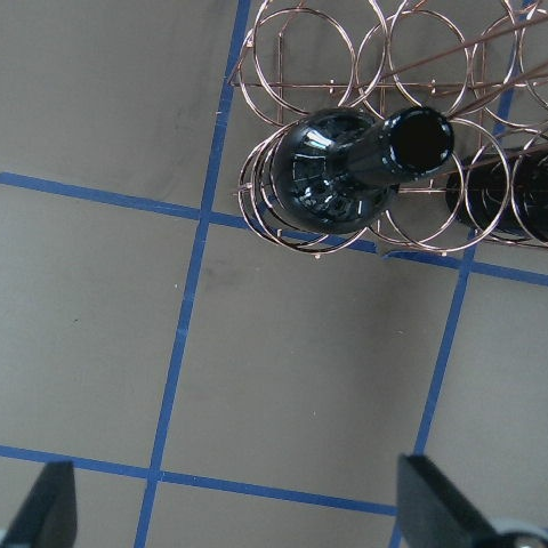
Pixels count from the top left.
(1) Is the gripper currently to the right of the bottle @ (341, 162), so that it must move left? True or false?
Solution: false
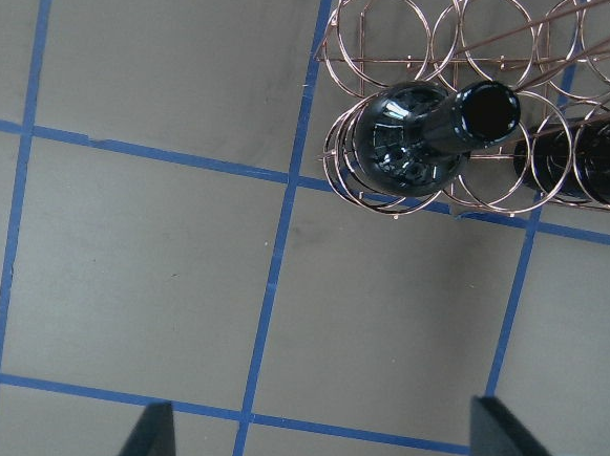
(2) Is the gripper currently to the right of the bottle @ (417, 133), so that it must move left? True or false?
Solution: false
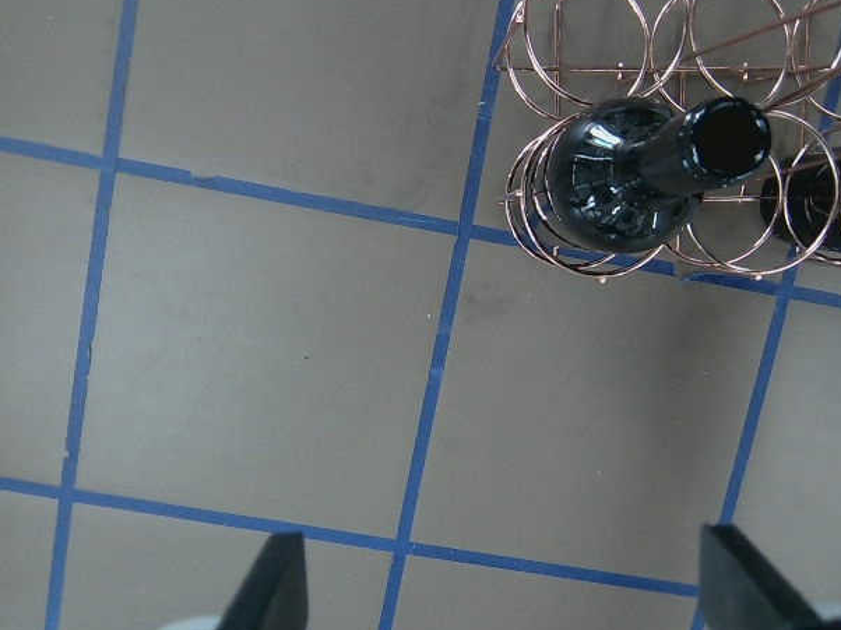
(3) Is the gripper currently to the right of the bottle @ (632, 166), so that it must move left? True or false?
Solution: false
